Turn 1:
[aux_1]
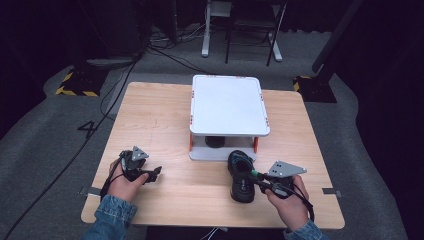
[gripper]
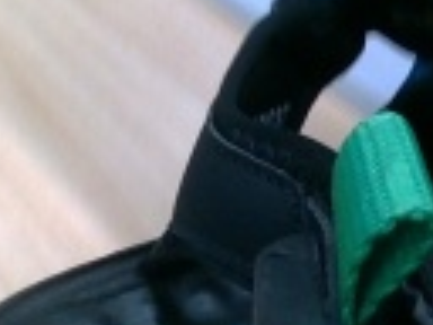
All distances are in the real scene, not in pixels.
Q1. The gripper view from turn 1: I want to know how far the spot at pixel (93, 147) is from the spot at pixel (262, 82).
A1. 10.5 centimeters.

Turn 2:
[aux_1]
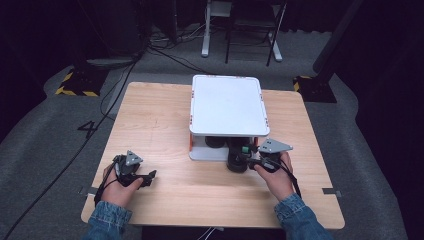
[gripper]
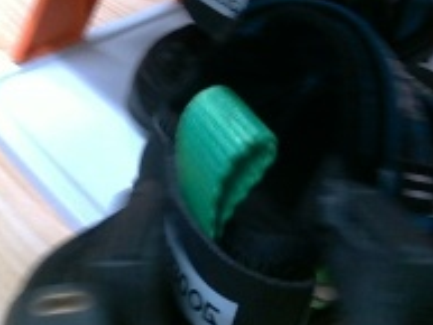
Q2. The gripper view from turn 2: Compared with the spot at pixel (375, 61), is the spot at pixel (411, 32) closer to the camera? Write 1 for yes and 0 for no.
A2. 0

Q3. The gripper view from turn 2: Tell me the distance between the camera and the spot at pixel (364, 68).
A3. 10.5 centimeters.

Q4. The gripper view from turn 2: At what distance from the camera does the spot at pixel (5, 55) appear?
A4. 27.0 centimeters.

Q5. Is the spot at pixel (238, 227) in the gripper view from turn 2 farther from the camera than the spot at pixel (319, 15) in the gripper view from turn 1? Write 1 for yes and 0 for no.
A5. 0

